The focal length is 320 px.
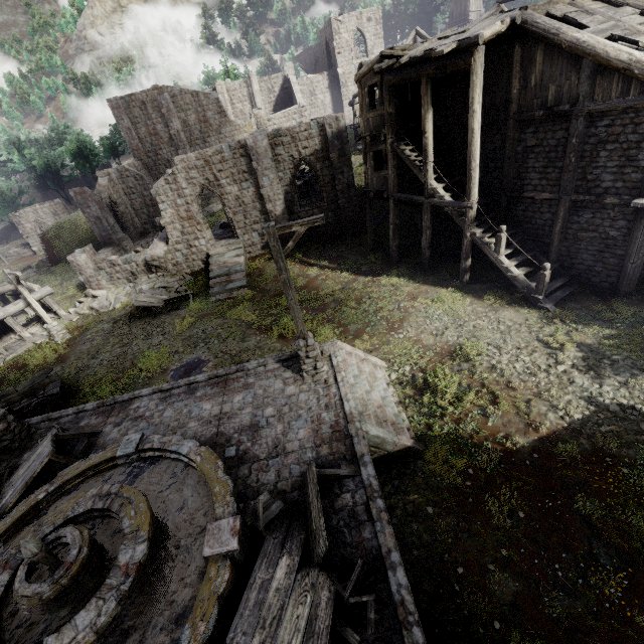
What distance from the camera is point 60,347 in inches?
738

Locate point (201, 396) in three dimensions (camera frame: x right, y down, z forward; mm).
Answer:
(-3950, 2463, 10578)

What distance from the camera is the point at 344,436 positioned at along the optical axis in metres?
8.19

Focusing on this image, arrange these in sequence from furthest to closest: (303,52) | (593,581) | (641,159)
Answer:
(303,52) → (641,159) → (593,581)

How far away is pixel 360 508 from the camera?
6.67 m

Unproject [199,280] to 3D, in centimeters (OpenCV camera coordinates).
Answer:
(-870, -297, 2291)

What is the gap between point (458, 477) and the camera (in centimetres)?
803

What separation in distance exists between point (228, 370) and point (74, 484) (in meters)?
4.94

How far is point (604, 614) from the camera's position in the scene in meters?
5.80

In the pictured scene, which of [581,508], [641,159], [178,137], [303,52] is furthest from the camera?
[303,52]

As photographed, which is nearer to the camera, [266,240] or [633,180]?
[633,180]

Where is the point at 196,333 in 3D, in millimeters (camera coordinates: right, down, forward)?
(-6681, 617, 17172)

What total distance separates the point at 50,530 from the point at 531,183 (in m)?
18.5

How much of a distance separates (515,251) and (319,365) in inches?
447

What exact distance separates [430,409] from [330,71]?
4441cm

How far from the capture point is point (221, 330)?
16.9 meters

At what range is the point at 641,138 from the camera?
10.1 m

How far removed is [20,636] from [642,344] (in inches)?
653

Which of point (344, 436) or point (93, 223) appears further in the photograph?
point (93, 223)

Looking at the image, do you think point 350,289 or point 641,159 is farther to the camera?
point 350,289

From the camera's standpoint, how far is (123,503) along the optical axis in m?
6.68

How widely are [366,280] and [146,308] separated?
14.5 metres

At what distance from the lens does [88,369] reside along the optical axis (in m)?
16.5
